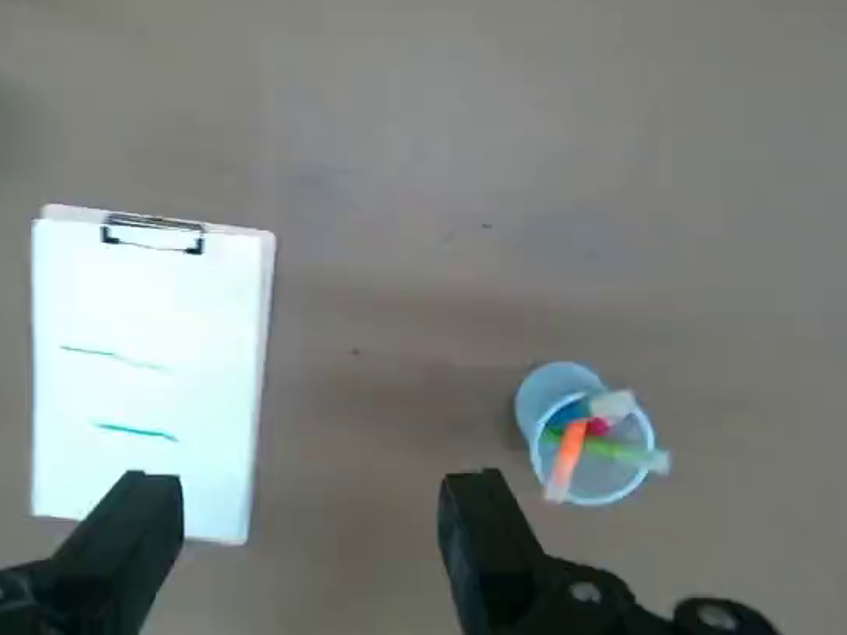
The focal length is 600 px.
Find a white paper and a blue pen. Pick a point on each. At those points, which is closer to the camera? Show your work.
White paper: at (147, 294), depth ≈ 55.5 cm
Blue pen: at (569, 414), depth ≈ 47.6 cm
Depths: 47.6 < 55.5
Closer to the camera: blue pen
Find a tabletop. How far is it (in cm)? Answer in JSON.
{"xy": [349, 270], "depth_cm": 53.8}
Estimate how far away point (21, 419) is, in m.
0.590
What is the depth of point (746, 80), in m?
0.485
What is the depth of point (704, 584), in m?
0.554
